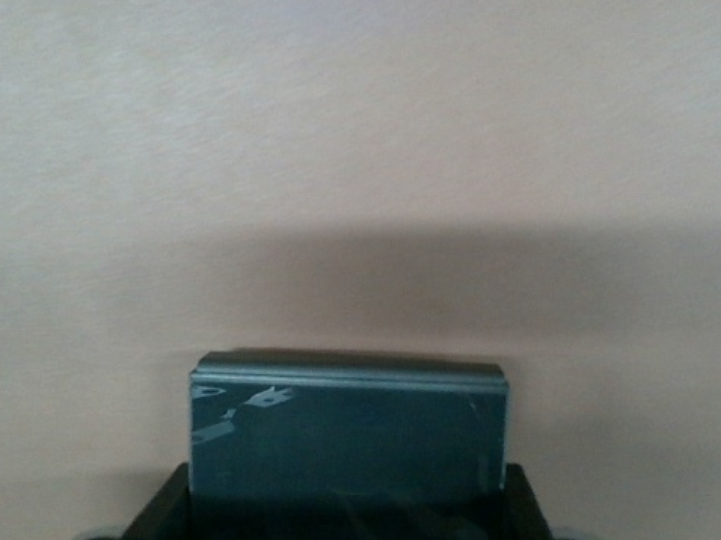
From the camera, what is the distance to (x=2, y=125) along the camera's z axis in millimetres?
145

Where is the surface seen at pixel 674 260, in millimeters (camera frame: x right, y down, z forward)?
(84, -3, 150)

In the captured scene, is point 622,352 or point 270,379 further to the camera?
point 622,352

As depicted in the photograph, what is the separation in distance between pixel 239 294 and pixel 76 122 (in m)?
0.06

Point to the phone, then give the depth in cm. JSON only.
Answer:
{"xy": [347, 484], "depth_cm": 13.4}

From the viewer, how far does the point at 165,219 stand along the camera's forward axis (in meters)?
0.15

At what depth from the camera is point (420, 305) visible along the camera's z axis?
0.15 meters

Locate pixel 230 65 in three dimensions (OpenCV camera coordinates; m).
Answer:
(-0.031, -0.049, 0.143)

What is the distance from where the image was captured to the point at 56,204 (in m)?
0.15

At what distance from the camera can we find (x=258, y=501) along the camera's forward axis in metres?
0.13

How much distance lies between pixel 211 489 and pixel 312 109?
93 mm

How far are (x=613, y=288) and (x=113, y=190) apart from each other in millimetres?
130

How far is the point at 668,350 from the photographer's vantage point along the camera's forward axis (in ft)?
0.50

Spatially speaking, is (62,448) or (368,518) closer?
(368,518)

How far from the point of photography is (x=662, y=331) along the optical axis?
15.3cm

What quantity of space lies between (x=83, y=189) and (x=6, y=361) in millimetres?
48

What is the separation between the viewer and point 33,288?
150 millimetres
